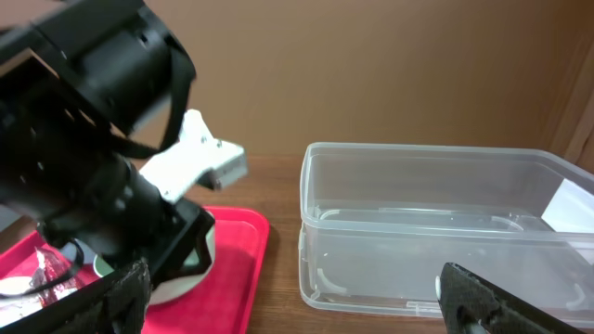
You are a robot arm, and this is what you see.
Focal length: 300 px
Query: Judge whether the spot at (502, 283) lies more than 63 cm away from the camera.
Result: No
